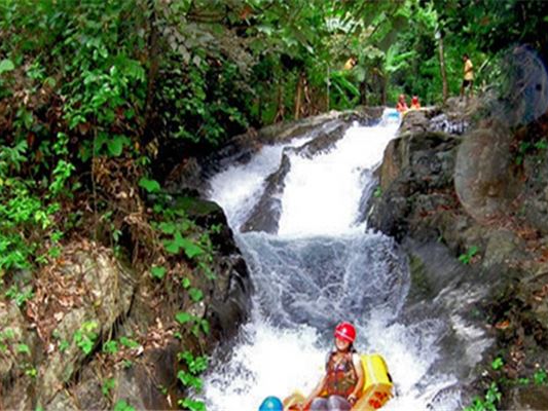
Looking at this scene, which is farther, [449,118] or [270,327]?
[449,118]

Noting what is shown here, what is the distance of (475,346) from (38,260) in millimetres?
4502

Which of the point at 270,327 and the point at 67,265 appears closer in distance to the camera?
the point at 67,265

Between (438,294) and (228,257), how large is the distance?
2.71 meters

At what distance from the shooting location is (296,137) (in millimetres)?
14507

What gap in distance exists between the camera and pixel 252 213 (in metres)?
11.1

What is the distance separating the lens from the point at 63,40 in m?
6.40

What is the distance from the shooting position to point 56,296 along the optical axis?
5557 mm

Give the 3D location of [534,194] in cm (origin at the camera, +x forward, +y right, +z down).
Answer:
(718, 324, -13)

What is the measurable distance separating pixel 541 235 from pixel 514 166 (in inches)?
53.0

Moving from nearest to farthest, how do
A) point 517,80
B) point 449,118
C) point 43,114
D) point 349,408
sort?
1. point 349,408
2. point 43,114
3. point 517,80
4. point 449,118

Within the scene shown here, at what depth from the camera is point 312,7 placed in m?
5.21

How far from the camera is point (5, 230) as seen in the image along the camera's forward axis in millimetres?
5725

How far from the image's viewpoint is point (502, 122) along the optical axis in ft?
26.5

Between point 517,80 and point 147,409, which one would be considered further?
point 517,80

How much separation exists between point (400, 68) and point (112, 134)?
1894 cm

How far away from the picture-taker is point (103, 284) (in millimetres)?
5904

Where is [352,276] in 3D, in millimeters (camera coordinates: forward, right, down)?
(8374, 1136, 1039)

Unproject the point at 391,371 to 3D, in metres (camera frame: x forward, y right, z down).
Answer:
(6.48, 1.32, 1.87)

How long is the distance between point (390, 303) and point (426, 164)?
2.59 meters

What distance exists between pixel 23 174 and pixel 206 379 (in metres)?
3.03

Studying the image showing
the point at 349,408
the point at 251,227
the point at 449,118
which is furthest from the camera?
the point at 449,118

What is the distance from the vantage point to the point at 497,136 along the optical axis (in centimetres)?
800
